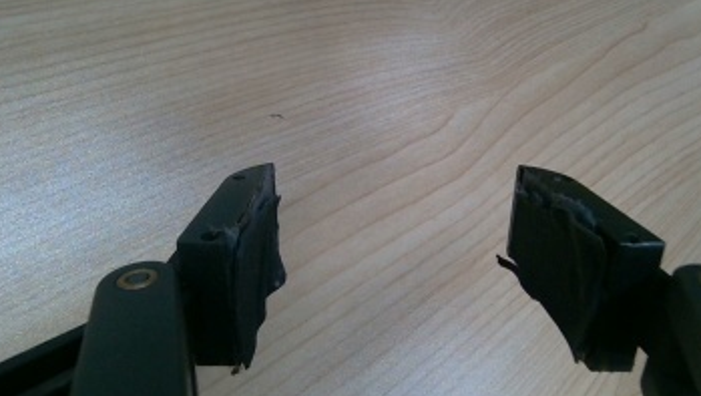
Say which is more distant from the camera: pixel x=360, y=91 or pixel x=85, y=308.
That's pixel x=360, y=91.
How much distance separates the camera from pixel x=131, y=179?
About 11.6 cm.
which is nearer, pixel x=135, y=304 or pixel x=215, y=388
Pixel x=135, y=304, it seems.
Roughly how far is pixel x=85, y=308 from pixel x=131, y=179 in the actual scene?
About 3.4 cm, straight-line.
